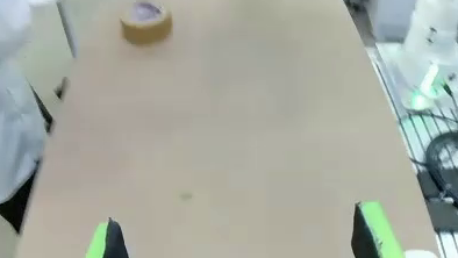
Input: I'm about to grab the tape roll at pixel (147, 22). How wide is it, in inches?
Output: 3.9 inches.
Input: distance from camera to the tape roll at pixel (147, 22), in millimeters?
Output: 833 millimeters.
